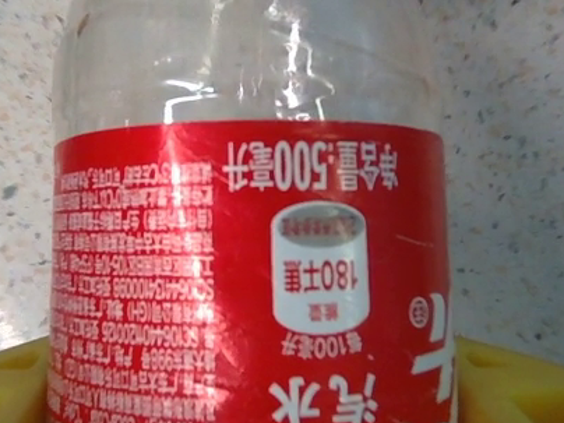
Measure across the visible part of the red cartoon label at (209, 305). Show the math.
True size ≈ 5.2 cm
Edge pixels: (52, 305), (447, 305)
Size in pixels = 447 - 52 = 395 px
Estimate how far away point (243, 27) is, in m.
0.072
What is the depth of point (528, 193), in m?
0.173
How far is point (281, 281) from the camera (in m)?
0.061
